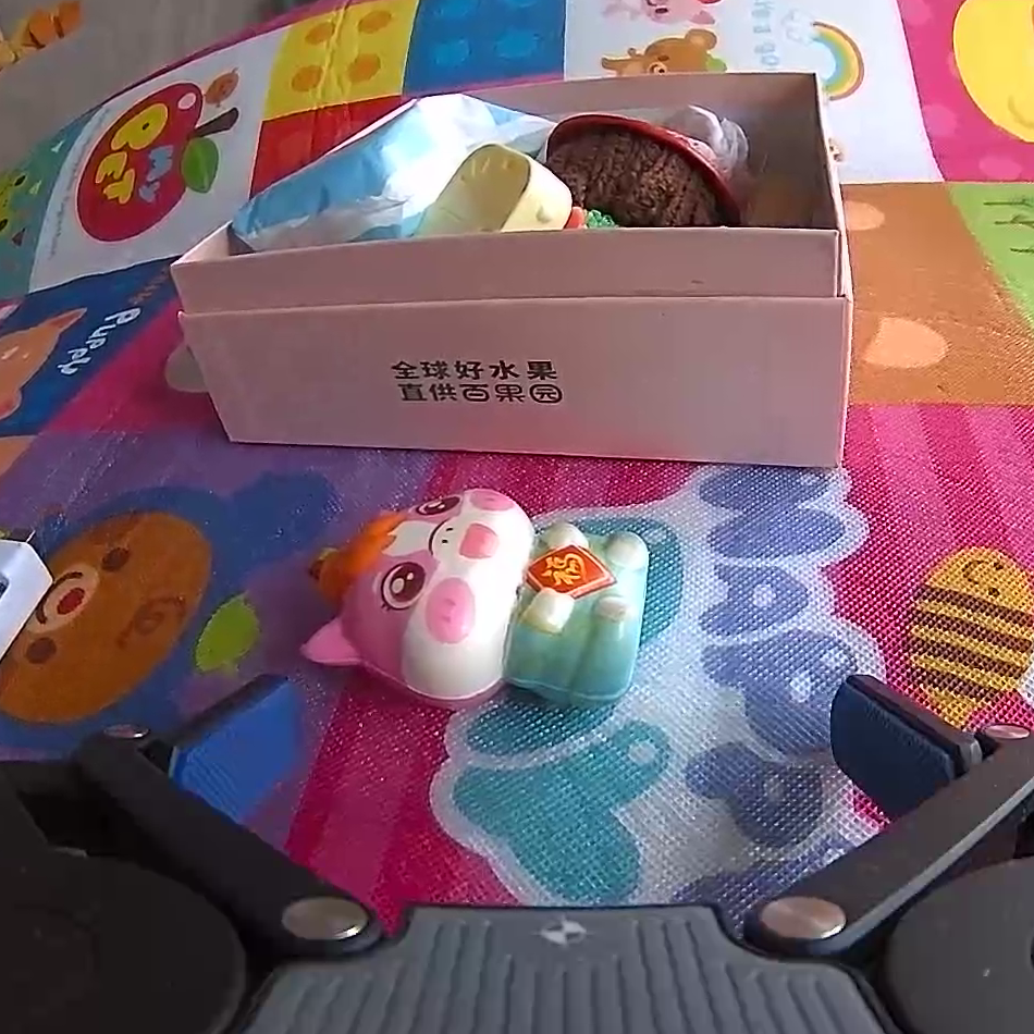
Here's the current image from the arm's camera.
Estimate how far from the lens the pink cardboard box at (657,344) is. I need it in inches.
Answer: Approx. 7.7 in
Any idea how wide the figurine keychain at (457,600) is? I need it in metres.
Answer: Approx. 0.043 m
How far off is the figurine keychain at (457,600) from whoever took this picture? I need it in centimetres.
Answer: Approx. 14.5 cm
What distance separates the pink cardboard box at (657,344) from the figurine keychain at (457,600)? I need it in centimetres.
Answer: Approx. 8.6 cm
